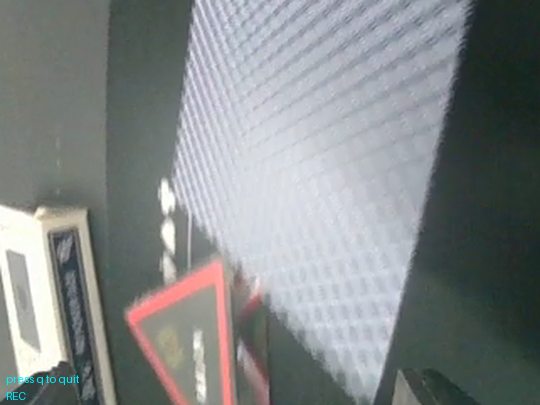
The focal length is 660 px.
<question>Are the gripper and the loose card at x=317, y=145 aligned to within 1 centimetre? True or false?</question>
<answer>False</answer>
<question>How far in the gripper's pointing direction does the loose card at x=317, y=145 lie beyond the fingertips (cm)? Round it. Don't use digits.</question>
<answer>Five centimetres</answer>
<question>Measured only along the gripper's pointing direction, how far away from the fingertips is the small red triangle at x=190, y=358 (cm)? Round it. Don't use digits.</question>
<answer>Six centimetres</answer>
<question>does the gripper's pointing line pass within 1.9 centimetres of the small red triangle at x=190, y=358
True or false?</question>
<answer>False</answer>
